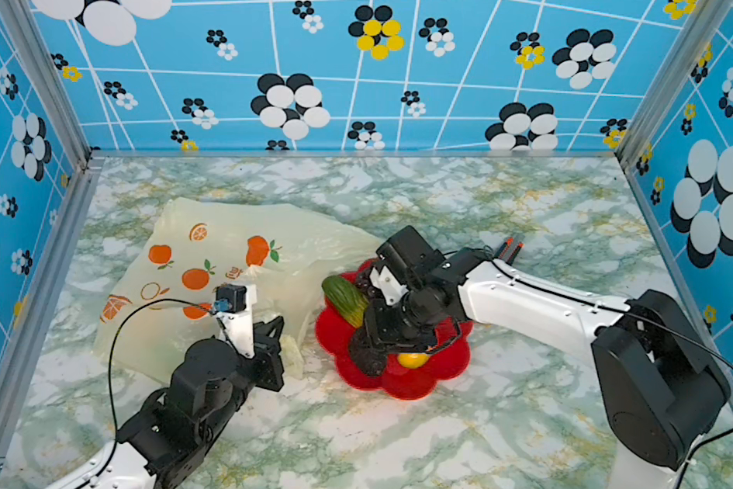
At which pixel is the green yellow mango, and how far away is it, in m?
(343, 296), 0.924 m
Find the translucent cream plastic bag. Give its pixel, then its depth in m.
(168, 258), 0.997 m
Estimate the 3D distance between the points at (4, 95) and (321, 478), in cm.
82.0
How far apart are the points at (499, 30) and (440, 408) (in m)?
0.669
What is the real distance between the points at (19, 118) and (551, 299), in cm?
94.9
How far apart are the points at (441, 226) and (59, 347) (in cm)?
71.9
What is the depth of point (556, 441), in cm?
85.2
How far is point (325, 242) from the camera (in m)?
0.928
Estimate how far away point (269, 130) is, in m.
1.200
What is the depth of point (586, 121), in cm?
120.1
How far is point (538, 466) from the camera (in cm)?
83.0
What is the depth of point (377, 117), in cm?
120.8
